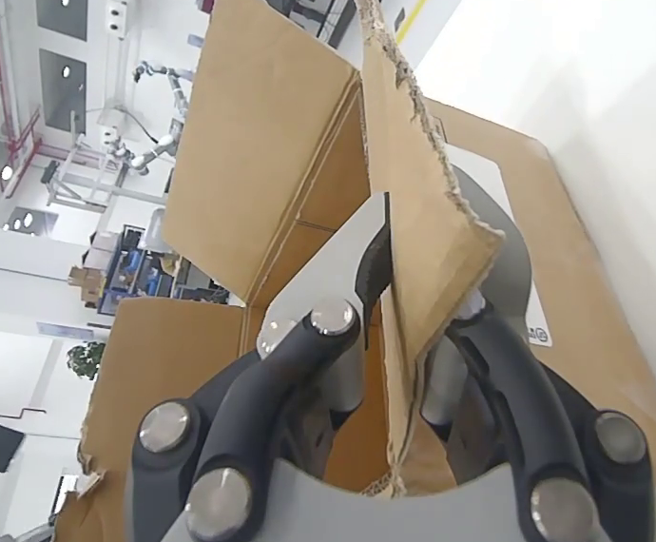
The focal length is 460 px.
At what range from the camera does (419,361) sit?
0.311 feet

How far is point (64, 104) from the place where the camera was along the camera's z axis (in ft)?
19.386

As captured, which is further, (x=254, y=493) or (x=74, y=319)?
(x=74, y=319)

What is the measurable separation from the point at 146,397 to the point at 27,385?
6.606 meters

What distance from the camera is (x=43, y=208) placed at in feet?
19.886

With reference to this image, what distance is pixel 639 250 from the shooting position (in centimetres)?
23.5

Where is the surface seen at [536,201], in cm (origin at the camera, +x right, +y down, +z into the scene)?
(11.3, -3.7, 23.9)

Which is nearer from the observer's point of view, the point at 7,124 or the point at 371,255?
the point at 371,255

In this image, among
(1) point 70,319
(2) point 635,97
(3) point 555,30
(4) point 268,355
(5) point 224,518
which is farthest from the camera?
(1) point 70,319

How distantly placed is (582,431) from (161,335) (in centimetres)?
42.2

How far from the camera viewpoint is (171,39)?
525.3cm

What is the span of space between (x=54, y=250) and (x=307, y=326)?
611.6 centimetres

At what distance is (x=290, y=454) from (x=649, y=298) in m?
0.229

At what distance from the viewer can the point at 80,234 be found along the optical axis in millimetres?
6095

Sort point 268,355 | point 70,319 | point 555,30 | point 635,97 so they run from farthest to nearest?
point 70,319 > point 555,30 > point 635,97 > point 268,355

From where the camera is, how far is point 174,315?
0.461 meters

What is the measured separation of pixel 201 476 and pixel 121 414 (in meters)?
0.373

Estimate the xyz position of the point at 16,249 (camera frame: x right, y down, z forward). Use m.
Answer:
(-3.329, -0.239, 5.336)

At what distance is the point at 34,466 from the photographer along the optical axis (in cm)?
596.7

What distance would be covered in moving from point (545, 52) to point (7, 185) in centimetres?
724.4

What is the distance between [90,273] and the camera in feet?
16.530

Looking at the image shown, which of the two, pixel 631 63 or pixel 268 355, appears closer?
pixel 268 355

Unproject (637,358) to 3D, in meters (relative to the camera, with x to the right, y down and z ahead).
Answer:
(0.152, 0.046, 0.214)
